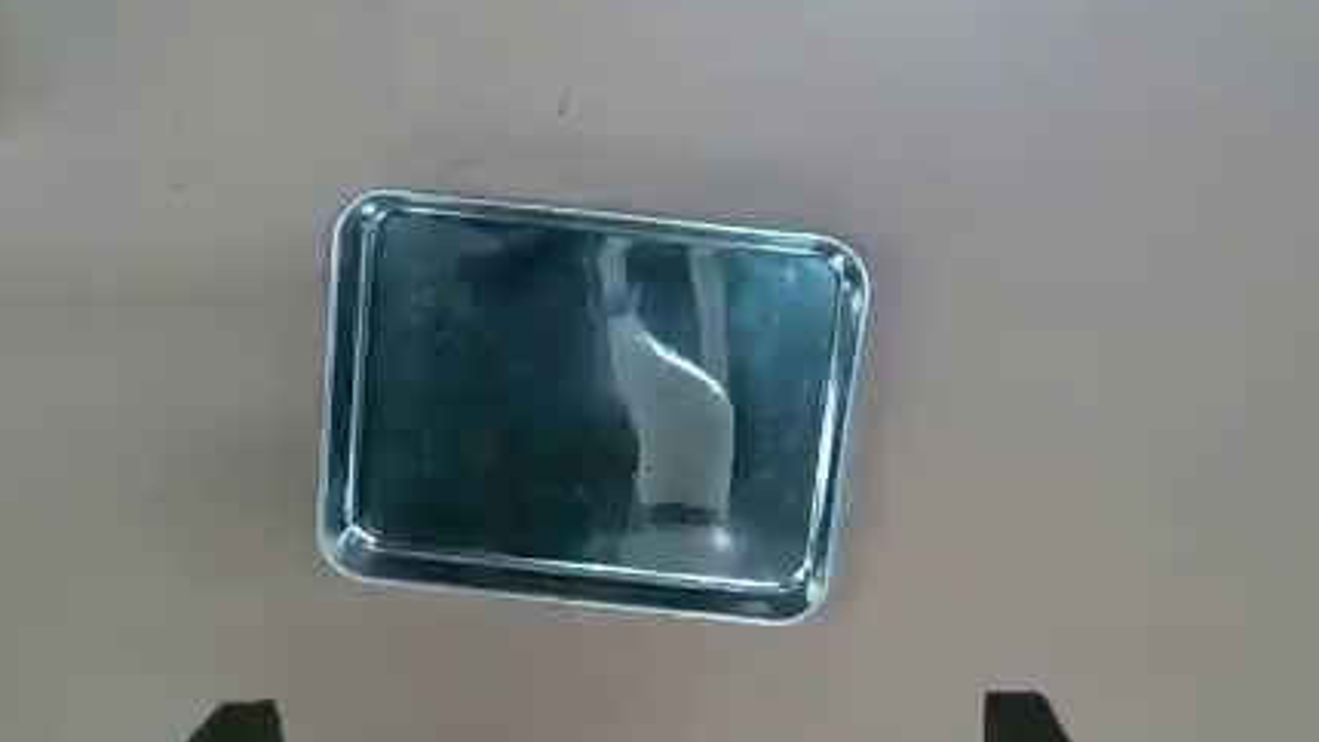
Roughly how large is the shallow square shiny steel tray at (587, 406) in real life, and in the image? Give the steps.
Actual size ≈ 26.8 cm
Edges: (327, 379), (846, 434)
Apparent size = sqrt((846 - 327)^2 + (434 - 379)^2) = 522 px
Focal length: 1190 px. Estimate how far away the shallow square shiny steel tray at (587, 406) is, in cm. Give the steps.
Depth = focal length * actual size / apparent size = 1190 * 26.8 / 522 = 61.1 cm
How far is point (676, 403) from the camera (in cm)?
61.0
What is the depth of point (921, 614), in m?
0.63
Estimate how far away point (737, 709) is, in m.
0.64
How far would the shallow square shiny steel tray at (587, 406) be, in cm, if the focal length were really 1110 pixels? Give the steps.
Depth = focal length * actual size / apparent size = 1110 * 26.8 / 522 = 57.0 cm
